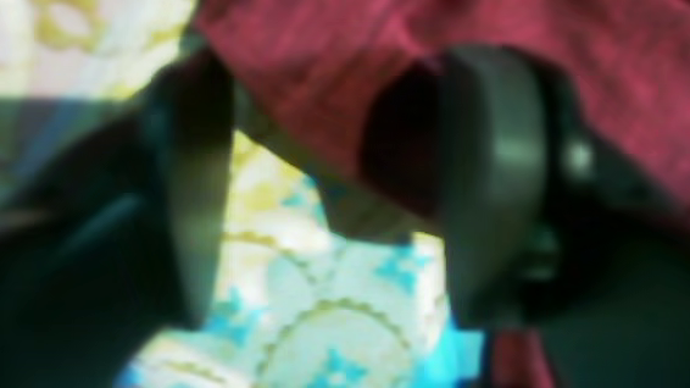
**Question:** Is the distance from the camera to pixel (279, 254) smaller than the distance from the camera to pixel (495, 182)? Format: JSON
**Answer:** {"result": false}

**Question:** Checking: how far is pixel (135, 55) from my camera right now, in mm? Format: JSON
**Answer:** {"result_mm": 124}

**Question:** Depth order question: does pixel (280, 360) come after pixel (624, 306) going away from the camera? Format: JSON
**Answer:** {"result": true}

